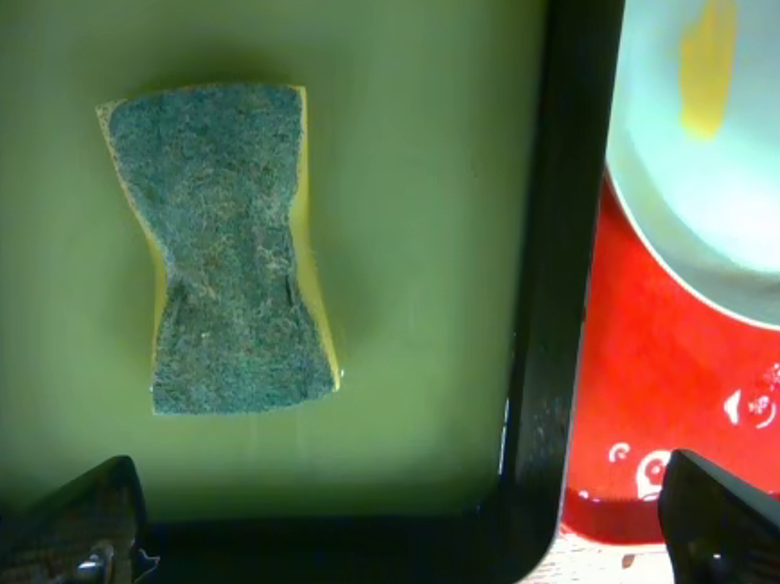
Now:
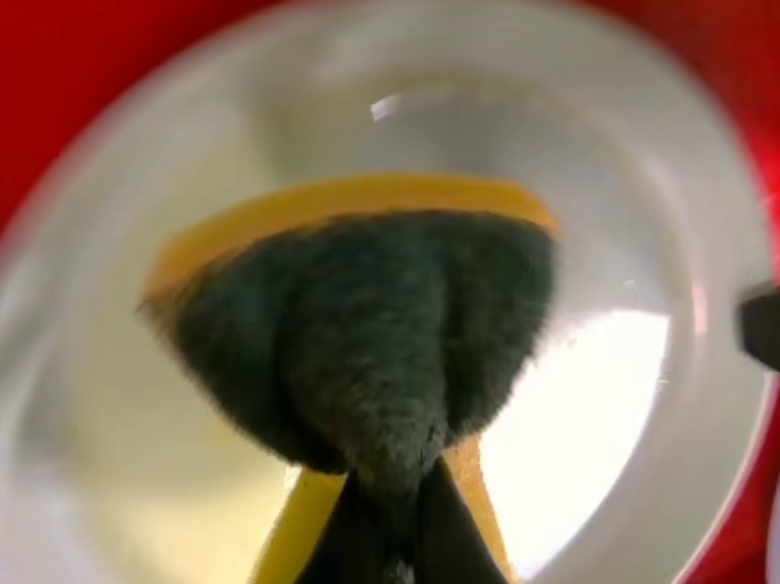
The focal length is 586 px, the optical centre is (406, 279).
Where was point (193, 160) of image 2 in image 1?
[763, 20]
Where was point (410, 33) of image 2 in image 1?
out of view
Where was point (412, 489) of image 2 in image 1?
on the gripper
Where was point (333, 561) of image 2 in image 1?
on the gripper
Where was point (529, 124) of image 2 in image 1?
out of view
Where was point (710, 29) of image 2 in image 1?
out of view
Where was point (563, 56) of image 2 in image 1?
out of view
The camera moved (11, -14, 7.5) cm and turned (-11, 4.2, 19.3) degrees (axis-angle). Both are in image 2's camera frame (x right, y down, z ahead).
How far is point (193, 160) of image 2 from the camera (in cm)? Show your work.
Match in image 1: (763, 20)
Lens distortion: small
Corrected for the turn = (763, 20) rotated by (11, -4.2, -19.3) degrees = (616, -226)
Parallax in x = 616 − 193 = 423 px
Pixels from centre = 616 − 406 = 210 px
Depth = (focal length × move right − pixels from centre × move ahead) ÷ parallax = (586 × 11 − 210 × 7.5) ÷ 423 = (6446 − 1575) ÷ 423 = 4871 ÷ 423 = 11.5 cm
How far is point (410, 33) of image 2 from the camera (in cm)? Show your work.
Match in image 1: out of view, so can't triangulate
Estimated depth ≈ 11.9 cm
